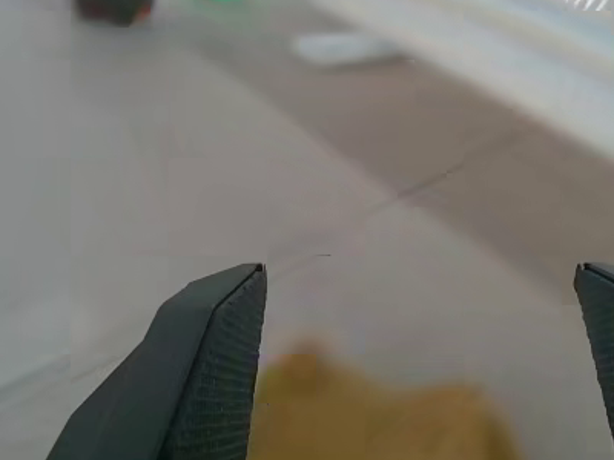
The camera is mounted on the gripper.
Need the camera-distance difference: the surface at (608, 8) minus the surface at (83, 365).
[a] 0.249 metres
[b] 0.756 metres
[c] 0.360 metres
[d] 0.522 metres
[a]
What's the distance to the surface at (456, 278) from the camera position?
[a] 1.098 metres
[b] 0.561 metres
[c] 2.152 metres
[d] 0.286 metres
[d]
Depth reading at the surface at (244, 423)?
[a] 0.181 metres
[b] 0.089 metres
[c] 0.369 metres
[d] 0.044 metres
[b]
